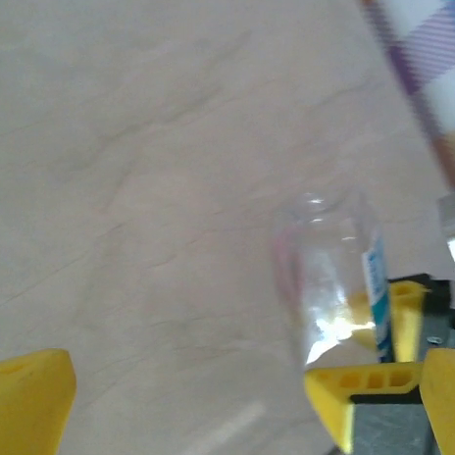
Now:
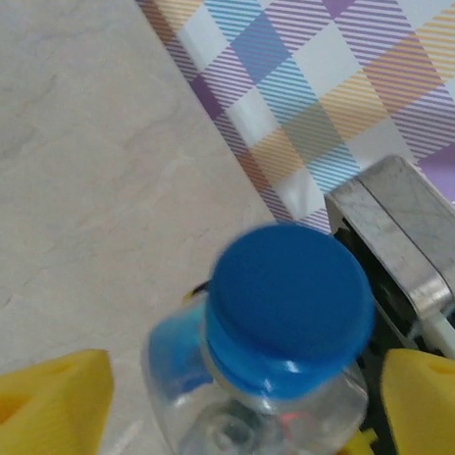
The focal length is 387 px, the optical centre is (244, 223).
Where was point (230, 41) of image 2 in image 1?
[448, 0]
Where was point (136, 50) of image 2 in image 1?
[334, 10]
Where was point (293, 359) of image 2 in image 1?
moved
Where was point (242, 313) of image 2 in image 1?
moved
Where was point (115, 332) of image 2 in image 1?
[269, 316]
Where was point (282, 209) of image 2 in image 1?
out of view
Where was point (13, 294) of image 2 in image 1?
[177, 252]
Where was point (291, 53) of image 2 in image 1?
out of view
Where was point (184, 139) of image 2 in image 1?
[373, 114]
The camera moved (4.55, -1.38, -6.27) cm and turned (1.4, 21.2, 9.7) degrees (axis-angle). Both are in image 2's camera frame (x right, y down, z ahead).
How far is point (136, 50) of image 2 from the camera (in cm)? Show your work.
Match in image 1: (334, 10)
Lens distortion: small
Corrected for the turn = (334, 10) rotated by (-1.4, -21.2, -9.7) degrees = (153, 22)
Parallax in y = 22 - 50 = -28 px
Pixels from centre = 22 - 223 = -201 px
Depth = (focal length * move down - pixels from centre * move ahead) / parallax = (387 * (-1.38) - (-201) * (-6.27)) / (-28) = (-534.06 - 1260.27) / (-28) = -1794.33 / (-28) = 64.1 cm
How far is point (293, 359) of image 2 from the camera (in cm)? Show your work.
Match in image 1: it moved, so can't triangulate
Depth by eye: about 6.4 cm
